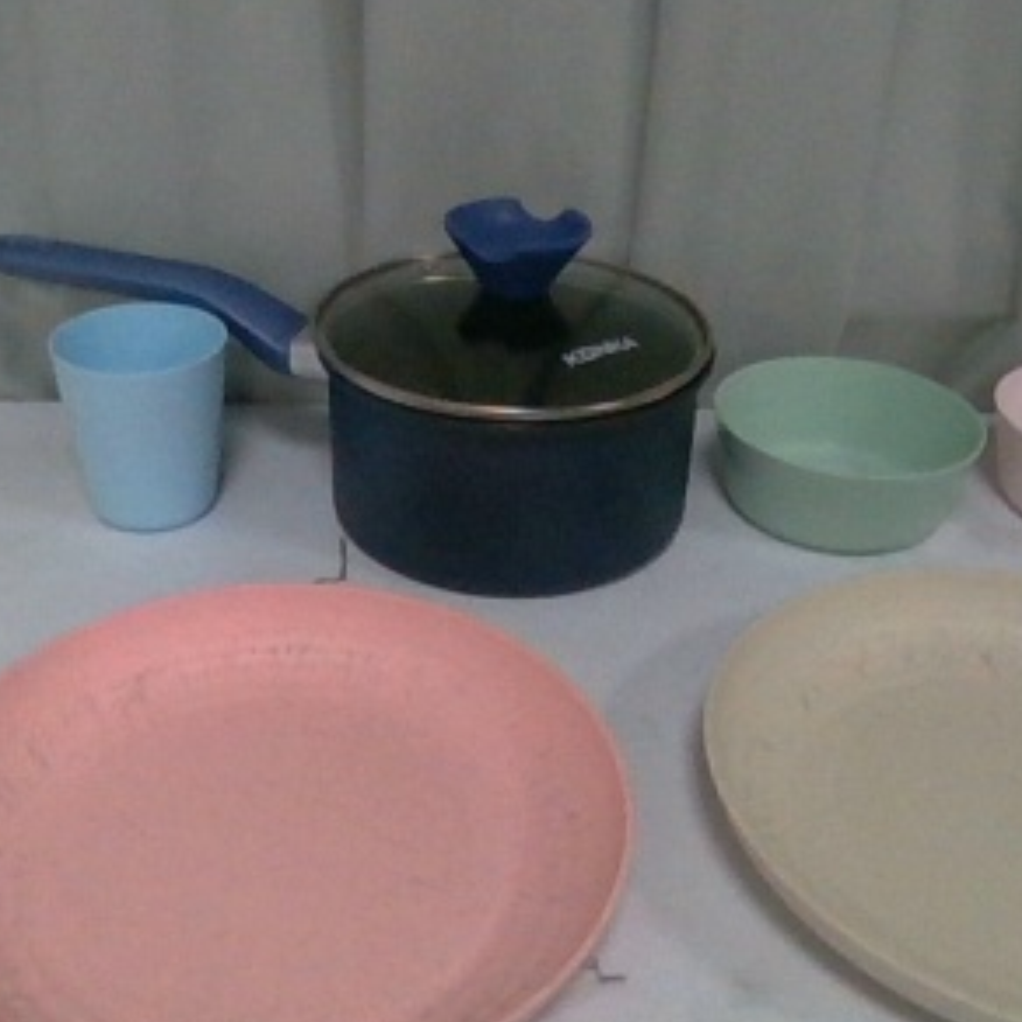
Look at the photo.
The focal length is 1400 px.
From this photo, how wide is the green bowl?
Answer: 11.2 cm
